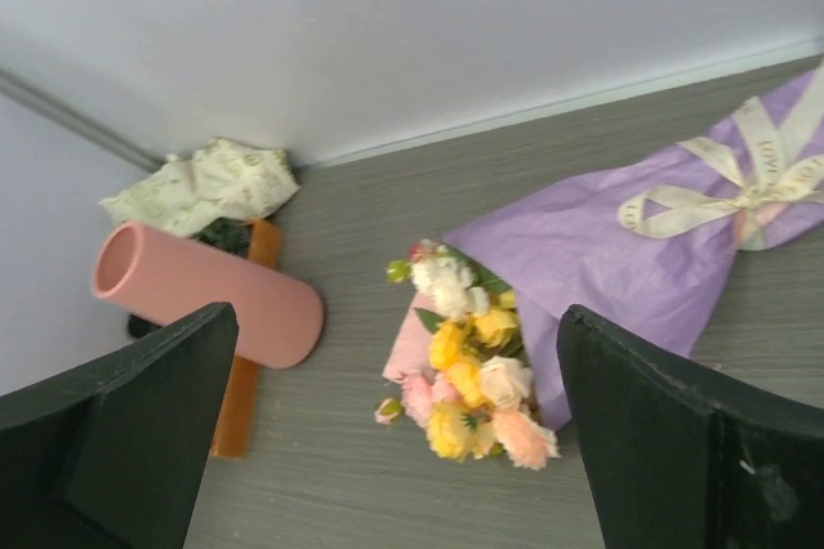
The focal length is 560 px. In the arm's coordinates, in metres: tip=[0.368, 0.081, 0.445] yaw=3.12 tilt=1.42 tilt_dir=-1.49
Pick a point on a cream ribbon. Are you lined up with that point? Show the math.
Cream ribbon: pixel (784, 182)
Where the gripper would land if lowered vertically: (675, 481)
Gap right in the picture ~ 0.142 m
Gap up in the picture ~ 0.209 m
Picture right, in the arm's axes = (cos(yaw), sin(yaw)) = (cos(3.12), sin(3.12)) = (-1.000, 0.022)
Picture up, in the arm's axes = (-sin(yaw), cos(yaw)) = (-0.022, -1.000)
Move = gap right * picture right + gap up * picture up = 0.142 * (-1.000, 0.022) + 0.209 * (-0.022, -1.000) = (-0.147, -0.206) m
New position = tip + move = (0.368, 0.081) + (-0.147, -0.206) = (0.221, -0.125) m
Distance to move = sqrt((-0.147)**2 + (-0.206)**2) = 0.253 m
Lined up (within 0.02 m)? 0.253 >= 0.02, so no
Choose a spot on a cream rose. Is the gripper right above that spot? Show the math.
Cream rose: pixel (503, 374)
Where the gripper would land if lowered vertically: (675, 481)
Gap right in the picture ~ -0.098 m
Gap up in the picture ~ 0.078 m
Picture right, in the arm's axes = (cos(yaw), sin(yaw)) = (cos(3.12), sin(3.12)) = (-1.000, 0.022)
Picture up, in the arm's axes = (-sin(yaw), cos(yaw)) = (-0.022, -1.000)
Move = gap right * picture right + gap up * picture up = -0.098 * (-1.000, 0.022) + 0.078 * (-0.022, -1.000) = (0.096, -0.080) m
New position = tip + move = (0.368, 0.081) + (0.096, -0.080) = (0.464, 0.001) m
Distance to move = sqrt(0.096**2 + (-0.080)**2) = 0.125 m
Lined up (within 0.02 m)? 0.125 >= 0.02, so no
